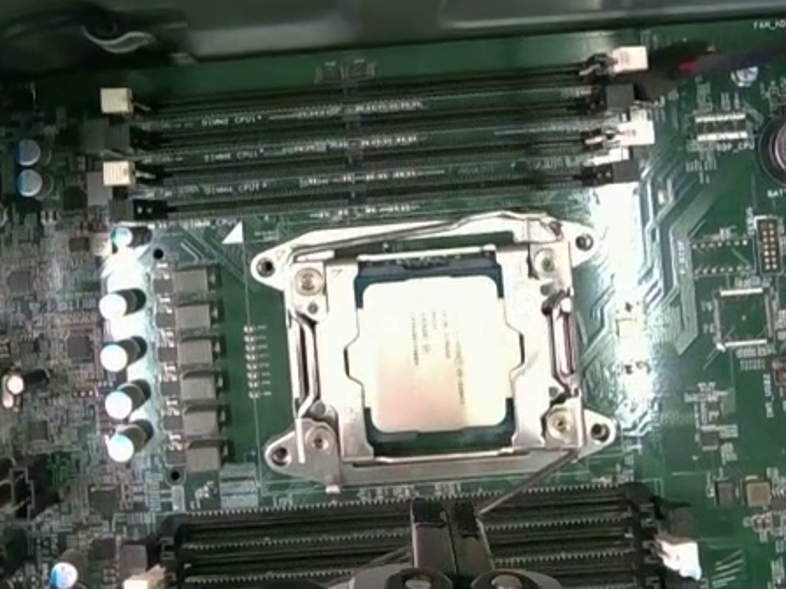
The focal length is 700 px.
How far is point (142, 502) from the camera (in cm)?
20.6
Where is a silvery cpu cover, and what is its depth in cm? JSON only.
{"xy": [318, 367], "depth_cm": 20.1}
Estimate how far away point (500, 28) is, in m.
0.205
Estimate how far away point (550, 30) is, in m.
0.207
